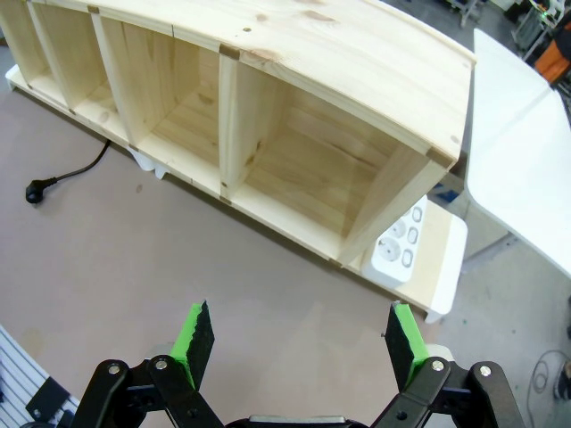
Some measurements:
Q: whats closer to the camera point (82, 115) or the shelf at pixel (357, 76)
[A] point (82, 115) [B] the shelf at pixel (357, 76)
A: B
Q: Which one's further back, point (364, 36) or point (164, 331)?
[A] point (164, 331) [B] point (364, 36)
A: A
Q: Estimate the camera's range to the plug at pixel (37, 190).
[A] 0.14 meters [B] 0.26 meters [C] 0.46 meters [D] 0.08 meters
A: C
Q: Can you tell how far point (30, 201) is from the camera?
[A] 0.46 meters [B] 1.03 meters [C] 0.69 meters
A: A
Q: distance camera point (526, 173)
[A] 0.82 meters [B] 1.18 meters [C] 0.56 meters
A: A
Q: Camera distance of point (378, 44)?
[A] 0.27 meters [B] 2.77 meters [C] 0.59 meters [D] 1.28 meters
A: A
